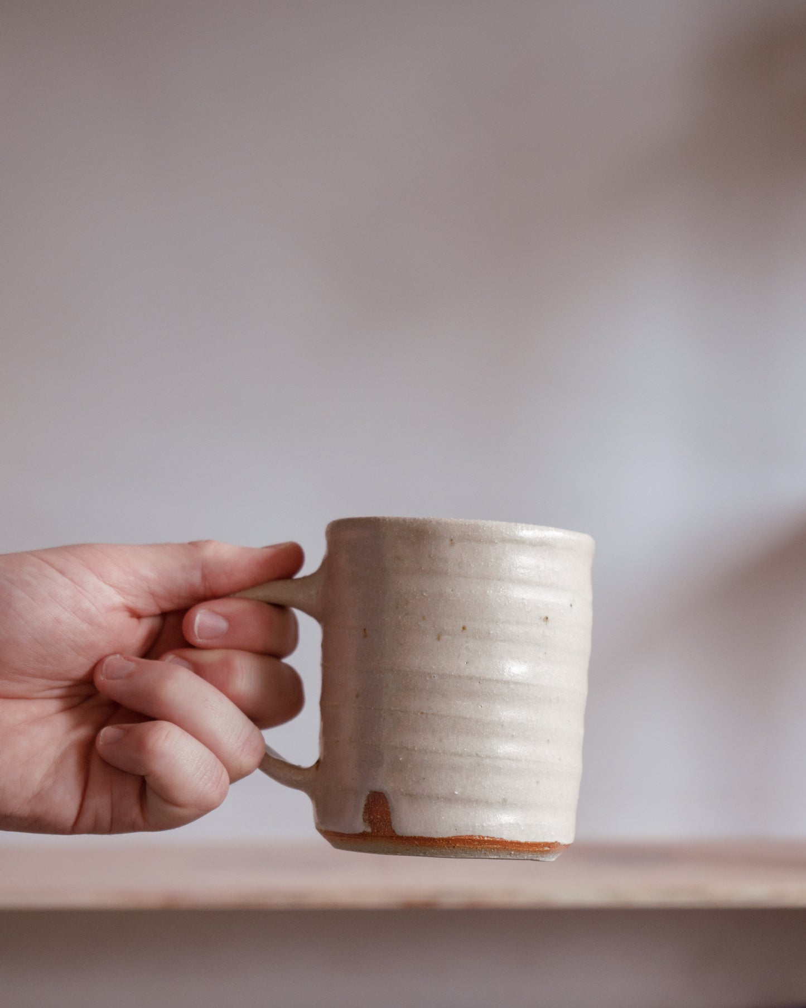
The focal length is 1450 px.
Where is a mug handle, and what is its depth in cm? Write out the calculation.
Position in the image: (312, 607)
Edge pixels: (288, 786), (290, 579)
Span in pixels = √((290 − 288)² + (786 − 579)²) = 207 px
True span ≈ 6.6 cm
Depth = focal length × true span / span in pixels = 1450 × 6.6 / 207 = 46.2 cm
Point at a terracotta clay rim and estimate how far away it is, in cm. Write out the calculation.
Position in the image: (434, 844)
Edge pixels: (319, 830), (561, 852)
Span in pixels = √((561 − 319)² + (852 − 830)²) = 243 px
True span ≈ 7.0 cm
Depth = focal length × true span / span in pixels = 1450 × 7.0 / 243 = 41.8 cm
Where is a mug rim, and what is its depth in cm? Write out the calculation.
Position in the image: (474, 523)
Edge pixels: (327, 523), (592, 535)
Span in pixels = √((592 − 327)² + (535 − 523)²) = 265 px
True span ≈ 7.8 cm
Depth = focal length × true span / span in pixels = 1450 × 7.8 / 265 = 42.7 cm
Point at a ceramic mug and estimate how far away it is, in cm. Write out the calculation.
Position in the image: (447, 685)
Edge pixels: (447, 521), (449, 857)
Span in pixels = √((449 − 447)² + (857 − 521)²) = 336 px
True span ≈ 9.8 cm
Depth = focal length × true span / span in pixels = 1450 × 9.8 / 336 = 42.3 cm
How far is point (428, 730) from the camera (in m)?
0.417
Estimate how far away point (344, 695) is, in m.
0.431
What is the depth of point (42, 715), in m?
0.511
